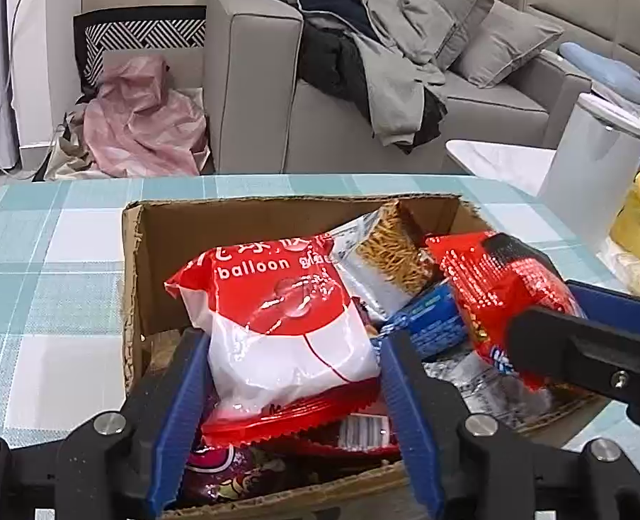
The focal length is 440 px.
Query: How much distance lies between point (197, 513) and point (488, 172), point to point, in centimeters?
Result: The distance separating point (197, 513) and point (488, 172) is roughly 114.9 centimeters.
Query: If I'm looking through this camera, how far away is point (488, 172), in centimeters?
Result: The depth of point (488, 172) is 111.6 centimeters.
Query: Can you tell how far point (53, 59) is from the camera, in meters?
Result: The camera is separated from point (53, 59) by 1.542 meters.
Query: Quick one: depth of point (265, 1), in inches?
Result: Point (265, 1) lies at roughly 60.6 inches from the camera.
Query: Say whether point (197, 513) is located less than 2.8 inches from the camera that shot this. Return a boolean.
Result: False
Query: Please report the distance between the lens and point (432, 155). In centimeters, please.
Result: The distance between the lens and point (432, 155) is 192.2 centimeters.
